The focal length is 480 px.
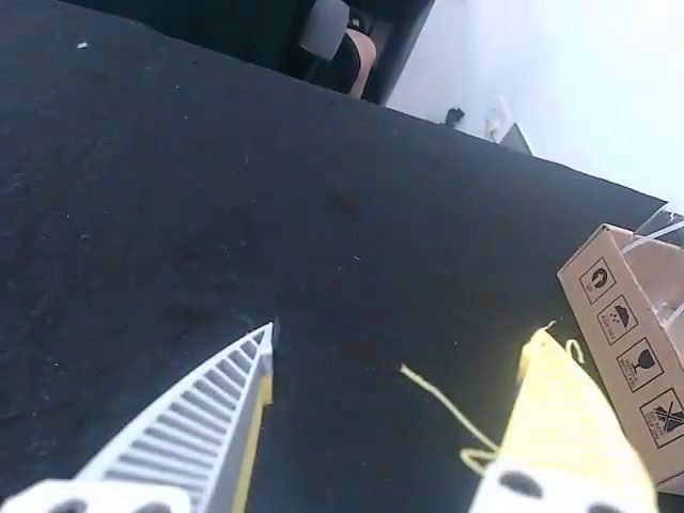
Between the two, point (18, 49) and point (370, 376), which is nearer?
point (370, 376)

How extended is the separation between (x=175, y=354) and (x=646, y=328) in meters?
0.255

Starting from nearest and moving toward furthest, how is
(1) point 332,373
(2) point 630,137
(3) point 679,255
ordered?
1. (1) point 332,373
2. (3) point 679,255
3. (2) point 630,137

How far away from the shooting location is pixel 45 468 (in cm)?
17.6

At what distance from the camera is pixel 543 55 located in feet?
4.154

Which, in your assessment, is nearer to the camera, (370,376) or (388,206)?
(370,376)

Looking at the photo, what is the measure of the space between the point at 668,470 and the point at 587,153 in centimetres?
95.8

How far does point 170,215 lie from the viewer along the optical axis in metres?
0.280

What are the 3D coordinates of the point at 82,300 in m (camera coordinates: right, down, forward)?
(-0.113, 0.024, 0.227)

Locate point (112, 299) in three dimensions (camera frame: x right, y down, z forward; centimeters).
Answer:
(-10.2, 2.4, 23.2)

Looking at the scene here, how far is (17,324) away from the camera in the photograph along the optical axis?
210 mm

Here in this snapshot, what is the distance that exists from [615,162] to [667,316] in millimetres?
742

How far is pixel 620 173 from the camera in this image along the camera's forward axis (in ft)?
3.155

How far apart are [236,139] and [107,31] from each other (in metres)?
0.155

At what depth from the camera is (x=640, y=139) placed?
36.68 inches

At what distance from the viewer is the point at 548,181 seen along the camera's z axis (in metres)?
0.453

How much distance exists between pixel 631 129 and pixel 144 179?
3.239 ft

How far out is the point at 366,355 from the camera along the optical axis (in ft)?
0.839

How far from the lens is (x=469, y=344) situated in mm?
284

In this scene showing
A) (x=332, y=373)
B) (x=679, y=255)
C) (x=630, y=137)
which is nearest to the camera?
(x=332, y=373)

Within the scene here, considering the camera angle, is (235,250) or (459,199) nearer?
(235,250)

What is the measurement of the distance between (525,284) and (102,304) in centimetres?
26.7

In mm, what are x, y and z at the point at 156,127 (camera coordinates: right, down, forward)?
(-115, -82, 329)
